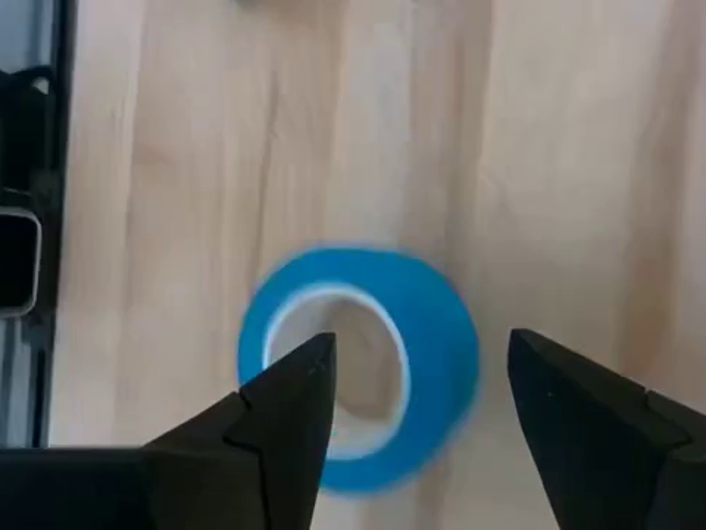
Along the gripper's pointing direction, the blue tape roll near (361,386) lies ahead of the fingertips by 2cm.
